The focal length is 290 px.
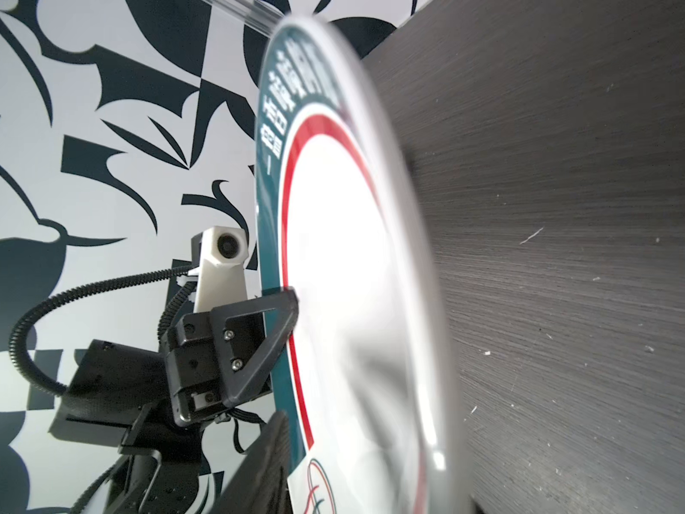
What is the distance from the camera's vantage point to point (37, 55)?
44.5cm

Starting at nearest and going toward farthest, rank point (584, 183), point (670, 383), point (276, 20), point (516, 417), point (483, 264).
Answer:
point (670, 383) < point (584, 183) < point (516, 417) < point (483, 264) < point (276, 20)

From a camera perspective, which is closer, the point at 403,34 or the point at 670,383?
the point at 670,383

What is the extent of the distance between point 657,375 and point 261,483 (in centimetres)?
26.0

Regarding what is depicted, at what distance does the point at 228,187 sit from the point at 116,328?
0.317 metres

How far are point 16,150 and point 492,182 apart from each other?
673 millimetres

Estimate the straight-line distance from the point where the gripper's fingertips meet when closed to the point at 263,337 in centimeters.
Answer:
14.1

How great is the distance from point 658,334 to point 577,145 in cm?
15.0

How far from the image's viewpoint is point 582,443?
216 millimetres

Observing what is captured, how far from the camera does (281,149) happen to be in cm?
14.0

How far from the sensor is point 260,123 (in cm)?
14.3

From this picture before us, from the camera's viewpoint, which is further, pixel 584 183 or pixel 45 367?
pixel 45 367

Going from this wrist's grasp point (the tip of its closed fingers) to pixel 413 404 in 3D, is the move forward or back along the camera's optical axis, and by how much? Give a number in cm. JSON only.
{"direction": "back", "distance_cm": 3.8}

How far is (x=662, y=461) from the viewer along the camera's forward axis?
18.1 centimetres

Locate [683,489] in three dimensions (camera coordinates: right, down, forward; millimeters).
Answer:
(210, 133, 173)

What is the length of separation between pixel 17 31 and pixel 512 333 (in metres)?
0.762

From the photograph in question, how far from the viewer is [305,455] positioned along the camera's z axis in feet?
0.518

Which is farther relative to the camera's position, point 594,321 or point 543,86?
point 543,86

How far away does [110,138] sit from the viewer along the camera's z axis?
0.497 meters

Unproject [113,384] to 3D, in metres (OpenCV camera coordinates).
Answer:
(-0.184, 0.096, 0.232)

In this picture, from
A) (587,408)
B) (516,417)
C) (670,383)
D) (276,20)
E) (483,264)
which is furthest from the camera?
(276,20)

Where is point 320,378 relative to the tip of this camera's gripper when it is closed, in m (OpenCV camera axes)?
(-0.013, 0.013, 0.070)

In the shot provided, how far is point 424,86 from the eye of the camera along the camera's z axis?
433 mm

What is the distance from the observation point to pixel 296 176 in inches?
5.43

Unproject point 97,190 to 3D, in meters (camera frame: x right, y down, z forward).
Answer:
(-0.415, -0.106, 0.494)

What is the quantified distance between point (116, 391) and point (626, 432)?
382mm

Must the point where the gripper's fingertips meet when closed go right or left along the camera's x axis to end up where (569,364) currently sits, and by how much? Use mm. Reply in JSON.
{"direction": "right", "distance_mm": 185}
